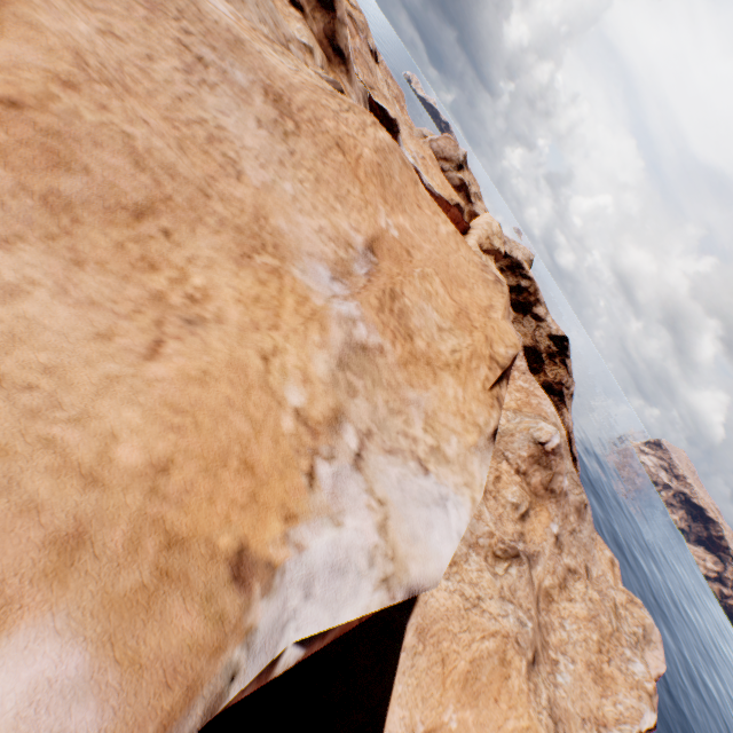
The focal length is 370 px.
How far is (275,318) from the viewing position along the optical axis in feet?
14.5

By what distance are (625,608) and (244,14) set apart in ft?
103

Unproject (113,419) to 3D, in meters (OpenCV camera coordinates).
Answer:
(-1.52, 0.32, 2.20)

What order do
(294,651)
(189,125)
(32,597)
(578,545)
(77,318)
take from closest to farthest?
(32,597), (77,318), (294,651), (189,125), (578,545)

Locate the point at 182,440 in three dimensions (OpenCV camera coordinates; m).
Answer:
(-1.29, 0.52, 2.57)

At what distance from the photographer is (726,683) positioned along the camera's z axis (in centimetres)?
7206

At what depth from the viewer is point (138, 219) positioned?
3.74 meters

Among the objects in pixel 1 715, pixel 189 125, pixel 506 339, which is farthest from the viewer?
pixel 506 339

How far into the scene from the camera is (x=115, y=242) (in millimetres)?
3449

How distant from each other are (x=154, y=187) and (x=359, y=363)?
3.17m

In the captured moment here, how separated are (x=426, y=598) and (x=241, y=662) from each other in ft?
46.0

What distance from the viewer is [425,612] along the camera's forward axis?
13672mm

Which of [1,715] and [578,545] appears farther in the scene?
[578,545]

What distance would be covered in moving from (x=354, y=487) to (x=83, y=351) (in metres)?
2.75

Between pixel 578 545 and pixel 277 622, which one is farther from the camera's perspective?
pixel 578 545

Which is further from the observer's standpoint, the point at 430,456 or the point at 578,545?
the point at 578,545

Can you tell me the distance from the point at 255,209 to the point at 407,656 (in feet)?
48.4

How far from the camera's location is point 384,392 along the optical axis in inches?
211

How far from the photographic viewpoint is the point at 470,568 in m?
15.8

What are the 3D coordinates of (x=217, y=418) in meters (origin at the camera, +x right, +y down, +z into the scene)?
(-1.20, 0.42, 2.93)

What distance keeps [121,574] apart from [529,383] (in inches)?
1102

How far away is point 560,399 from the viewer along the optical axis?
51.5 meters

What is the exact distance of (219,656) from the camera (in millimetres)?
2104
